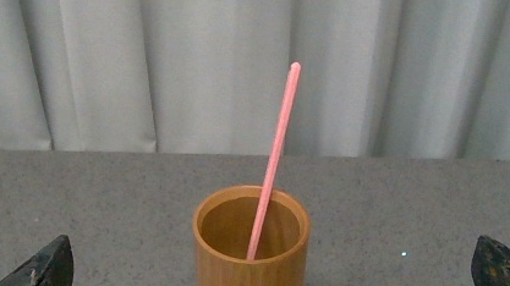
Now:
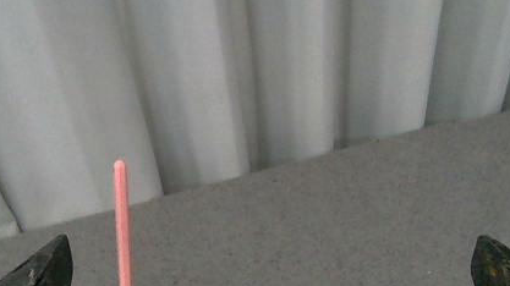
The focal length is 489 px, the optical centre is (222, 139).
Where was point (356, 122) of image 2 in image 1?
[478, 142]
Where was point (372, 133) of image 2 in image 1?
[492, 157]
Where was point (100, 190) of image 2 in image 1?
[234, 133]
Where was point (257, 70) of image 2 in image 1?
[397, 66]
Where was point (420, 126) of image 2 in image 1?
out of view
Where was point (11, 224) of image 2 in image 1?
[152, 142]
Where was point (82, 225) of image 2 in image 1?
[210, 159]
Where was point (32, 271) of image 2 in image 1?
on the gripper
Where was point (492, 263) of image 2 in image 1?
on the gripper
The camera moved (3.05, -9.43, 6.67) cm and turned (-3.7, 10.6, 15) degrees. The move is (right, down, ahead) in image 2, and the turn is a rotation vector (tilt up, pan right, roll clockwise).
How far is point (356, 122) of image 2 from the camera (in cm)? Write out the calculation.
In image 1: (478, 142)
Lens distortion: small
Corrected for the turn = (478, 142) rotated by (3.7, -10.6, -15) degrees = (363, 61)
Disparity in y = 61 − 122 = -61 px
Pixels from centre = 61 − 139 = -78 px
Depth = (focal length × move down − pixels from centre × move ahead) ÷ disparity = (489 × (-9.43) − (-78) × 6.67) ÷ (-61) = (-4611.27 − (-520.26)) ÷ (-61) = -4091.01 ÷ (-61) = 67.1 cm
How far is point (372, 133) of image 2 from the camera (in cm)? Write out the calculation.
In image 1: (492, 157)
Lens distortion: small
Corrected for the turn = (492, 157) rotated by (3.7, -10.6, -15) degrees = (377, 71)
Disparity in y = 71 − 133 = -62 px
Pixels from centre = 71 − 139 = -68 px
Depth = (focal length × move down − pixels from centre × move ahead) ÷ disparity = (489 × (-9.43) − (-68) × 6.67) ÷ (-62) = (-4611.27 − (-453.56)) ÷ (-62) = -4157.71 ÷ (-62) = 67.1 cm
